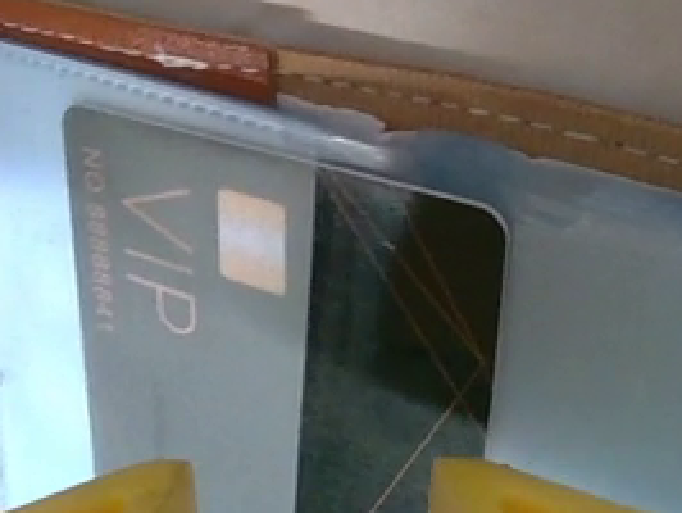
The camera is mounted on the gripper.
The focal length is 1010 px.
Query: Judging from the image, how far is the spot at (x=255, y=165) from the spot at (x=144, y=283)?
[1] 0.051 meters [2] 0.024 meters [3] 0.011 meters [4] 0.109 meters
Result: 2
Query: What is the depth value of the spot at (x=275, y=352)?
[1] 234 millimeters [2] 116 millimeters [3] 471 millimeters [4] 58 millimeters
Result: 2
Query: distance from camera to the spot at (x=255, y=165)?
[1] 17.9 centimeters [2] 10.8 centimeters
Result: 2
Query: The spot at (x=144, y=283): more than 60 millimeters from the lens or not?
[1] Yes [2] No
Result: 1
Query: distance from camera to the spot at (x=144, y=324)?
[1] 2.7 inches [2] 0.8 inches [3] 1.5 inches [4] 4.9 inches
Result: 4
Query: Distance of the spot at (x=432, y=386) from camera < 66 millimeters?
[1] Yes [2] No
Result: 2
